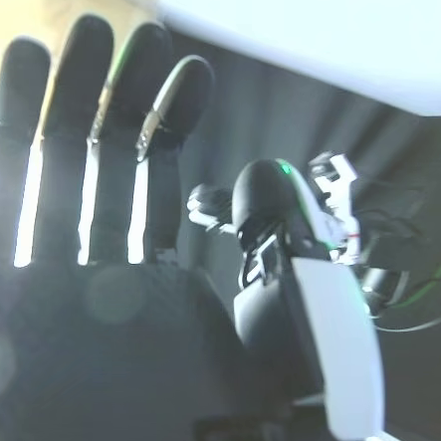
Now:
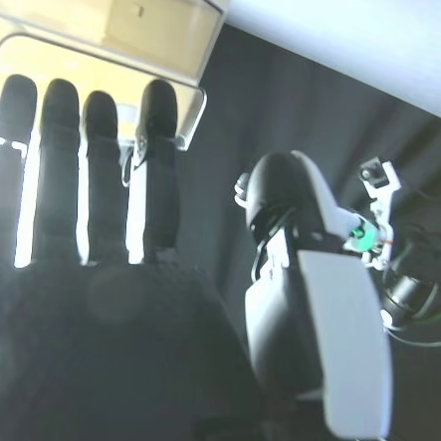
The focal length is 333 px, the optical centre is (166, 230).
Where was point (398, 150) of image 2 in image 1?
[352, 142]
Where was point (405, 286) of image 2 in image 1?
[375, 274]
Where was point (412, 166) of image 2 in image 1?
[367, 156]
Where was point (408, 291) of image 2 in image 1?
[378, 279]
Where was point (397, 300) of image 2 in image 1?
[369, 289]
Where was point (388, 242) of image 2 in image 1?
[355, 236]
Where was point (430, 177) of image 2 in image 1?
[386, 164]
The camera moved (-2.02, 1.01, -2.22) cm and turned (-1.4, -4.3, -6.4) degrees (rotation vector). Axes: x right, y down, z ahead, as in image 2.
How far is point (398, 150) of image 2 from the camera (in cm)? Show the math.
Same point in image 1: (352, 142)
Lens distortion: too large to triangulate
Depth ≈ 76.6 cm
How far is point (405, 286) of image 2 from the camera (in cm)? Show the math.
Same point in image 1: (375, 274)
Lens distortion: too large to triangulate
Depth ≈ 50.0 cm
